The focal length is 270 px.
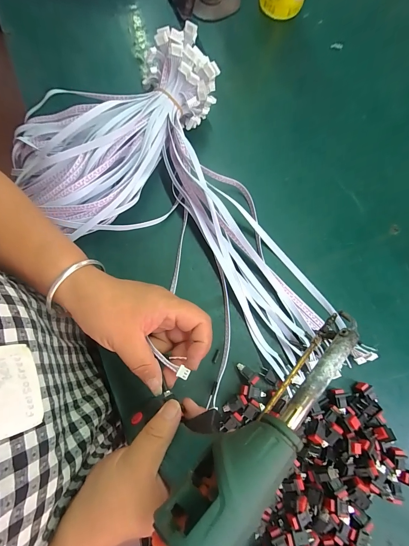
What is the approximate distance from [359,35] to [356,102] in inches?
4.88

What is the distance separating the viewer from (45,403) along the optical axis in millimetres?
182

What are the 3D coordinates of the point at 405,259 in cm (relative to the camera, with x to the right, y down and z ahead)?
(24.0, -1.2, 35.5)

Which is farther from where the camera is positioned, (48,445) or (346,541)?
(346,541)

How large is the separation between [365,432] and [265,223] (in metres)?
0.249

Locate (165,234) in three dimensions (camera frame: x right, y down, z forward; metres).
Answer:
(-0.050, -0.044, 0.338)

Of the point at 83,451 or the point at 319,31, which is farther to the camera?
the point at 319,31

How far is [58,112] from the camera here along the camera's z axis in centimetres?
35.4

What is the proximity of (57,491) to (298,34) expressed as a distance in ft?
2.073

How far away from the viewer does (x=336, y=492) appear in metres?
0.242

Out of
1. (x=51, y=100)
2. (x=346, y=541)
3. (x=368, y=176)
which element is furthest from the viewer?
(x=368, y=176)

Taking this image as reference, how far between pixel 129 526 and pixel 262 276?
256mm

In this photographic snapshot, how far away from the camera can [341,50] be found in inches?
18.00

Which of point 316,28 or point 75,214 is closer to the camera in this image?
point 75,214

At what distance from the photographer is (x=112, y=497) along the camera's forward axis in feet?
0.527

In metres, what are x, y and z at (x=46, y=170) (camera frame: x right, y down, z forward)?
(-0.179, -0.111, 0.305)

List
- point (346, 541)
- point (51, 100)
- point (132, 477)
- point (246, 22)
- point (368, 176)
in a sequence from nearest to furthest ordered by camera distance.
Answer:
point (132, 477), point (346, 541), point (51, 100), point (368, 176), point (246, 22)

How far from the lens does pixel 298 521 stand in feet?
0.754

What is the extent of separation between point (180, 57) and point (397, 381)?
1.395 ft

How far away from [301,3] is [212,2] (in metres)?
0.129

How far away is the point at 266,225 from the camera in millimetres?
350

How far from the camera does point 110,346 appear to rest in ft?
0.665

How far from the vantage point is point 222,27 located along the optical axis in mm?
458
